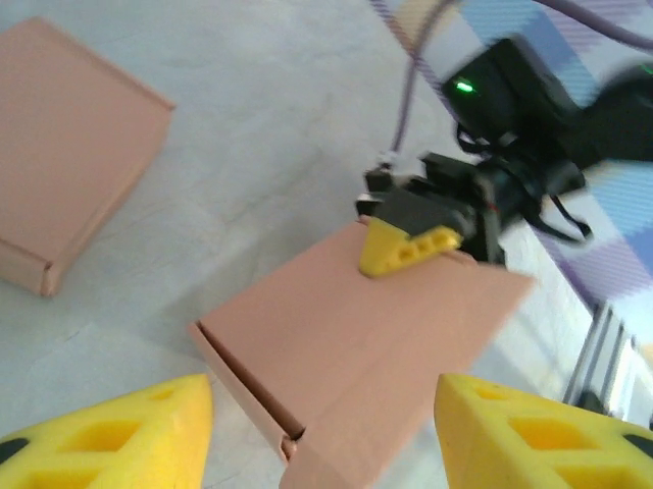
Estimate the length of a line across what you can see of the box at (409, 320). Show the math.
Actual size ≈ 16.5 cm
Opposite edges: (254, 421), (495, 266)
Apparent size = √((495 − 254)² + (421 − 266)²) = 287 px
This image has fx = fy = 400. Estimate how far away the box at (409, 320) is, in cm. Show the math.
Depth = focal length × actual size / apparent size = 400 × 16.5 / 287 = 23.0 cm
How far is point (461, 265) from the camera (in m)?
0.253
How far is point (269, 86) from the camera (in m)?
0.427
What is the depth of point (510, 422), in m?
0.068
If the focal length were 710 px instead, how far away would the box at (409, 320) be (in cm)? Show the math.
Depth = focal length × actual size / apparent size = 710 × 16.5 / 287 = 40.8 cm
